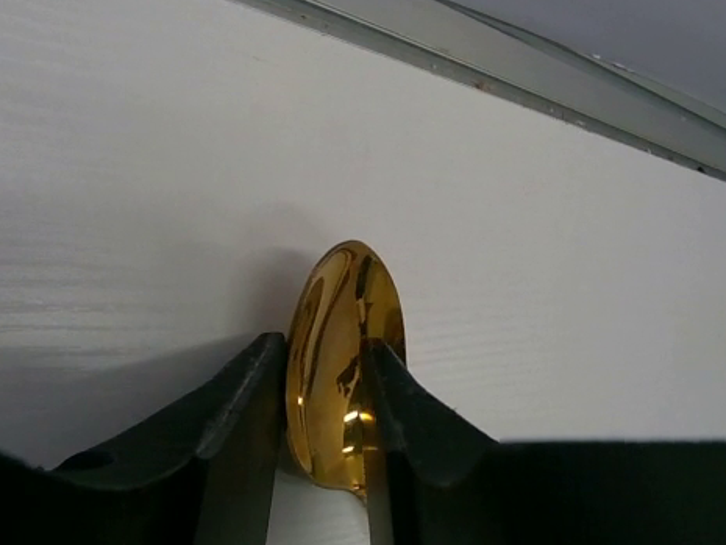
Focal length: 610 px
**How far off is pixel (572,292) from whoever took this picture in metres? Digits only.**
0.231

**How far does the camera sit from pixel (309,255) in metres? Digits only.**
0.160

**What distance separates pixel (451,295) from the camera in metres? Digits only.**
0.191

